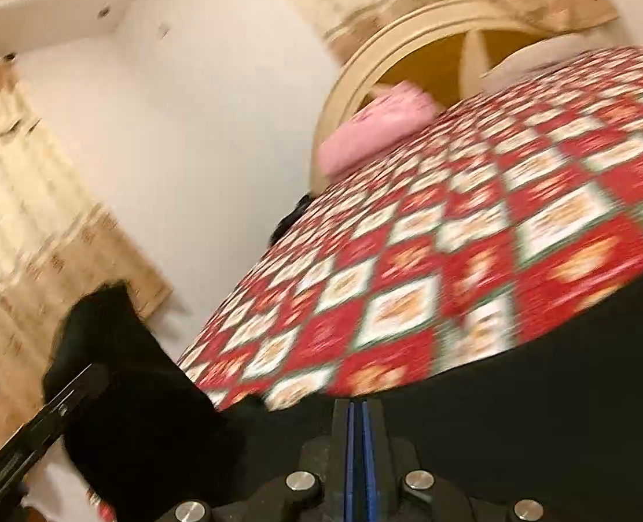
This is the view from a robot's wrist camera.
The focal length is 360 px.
What's the distance from my viewpoint to pixel (252, 130)?
A: 2.14 m
B: 1.40 m
A
Checking: how far is pixel (278, 262) from my camera right now?
A: 1.50 m
B: 0.90 m
C: 0.54 m
D: 0.32 m
B
what is distance between pixel (278, 262) and pixel (359, 387)
A: 0.16 m
B: 0.33 m
C: 0.67 m
D: 0.08 m
C
is pixel (454, 211) further away than 0.7 m from cam
A: No
B: Yes
A
Looking at this photo, what's the depth of pixel (390, 84)?
A: 1.65 m
B: 1.05 m
A
